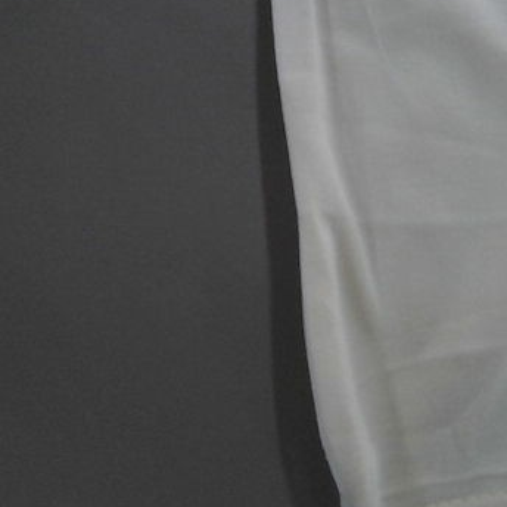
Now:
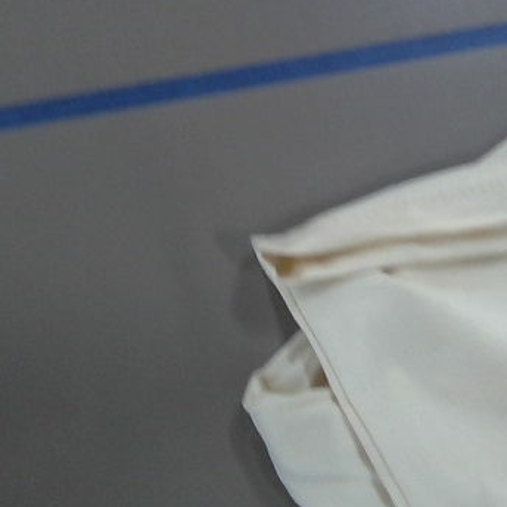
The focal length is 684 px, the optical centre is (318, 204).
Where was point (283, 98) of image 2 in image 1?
out of view
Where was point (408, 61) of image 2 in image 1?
out of view
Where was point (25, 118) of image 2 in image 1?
out of view
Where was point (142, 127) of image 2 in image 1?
out of view
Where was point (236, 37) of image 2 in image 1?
out of view
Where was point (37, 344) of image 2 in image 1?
out of view
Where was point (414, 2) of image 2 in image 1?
out of view
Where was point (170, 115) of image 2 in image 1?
out of view
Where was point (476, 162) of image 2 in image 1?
out of view
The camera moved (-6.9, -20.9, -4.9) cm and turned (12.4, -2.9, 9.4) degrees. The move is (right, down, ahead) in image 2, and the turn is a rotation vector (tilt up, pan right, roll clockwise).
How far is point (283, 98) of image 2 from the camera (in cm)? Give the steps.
In image 1: out of view, so can't triangulate
Depth: about 26.7 cm
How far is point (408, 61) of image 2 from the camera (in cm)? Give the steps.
In image 1: out of view, so can't triangulate
Depth: about 27.3 cm
